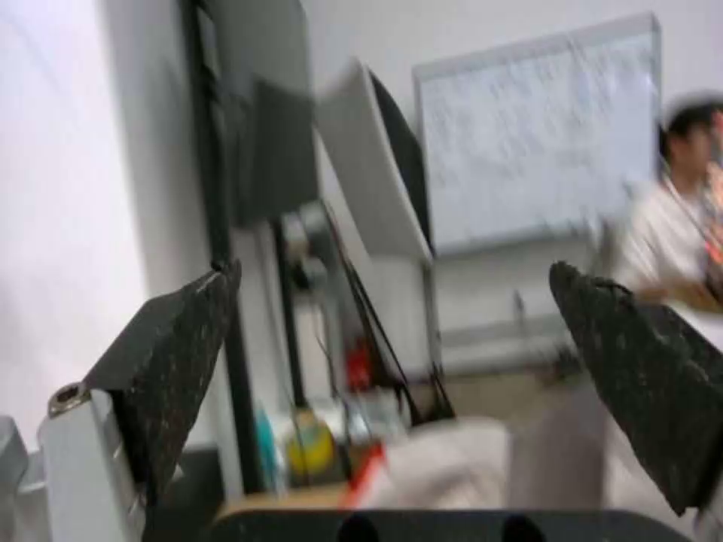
When the point at (484, 117) and the point at (99, 86) are compared by camera distance, the farther is the point at (484, 117).
When the point at (409, 377) and the point at (345, 167) are compared by camera distance, the farther is the point at (409, 377).
When the point at (505, 90) and the point at (37, 388) are compared by camera distance, the farther is the point at (505, 90).
The image puts the point at (330, 440) at a depth of 3.4 feet.
The 3D distance between the point at (505, 90) and the point at (484, 117) comes to 0.6 feet.
A string stretched from the point at (37, 388) to the point at (345, 167) would measure 4.3 feet.
Measured point to point, the point at (409, 377) and the point at (330, 440) are 6.6 feet apart.
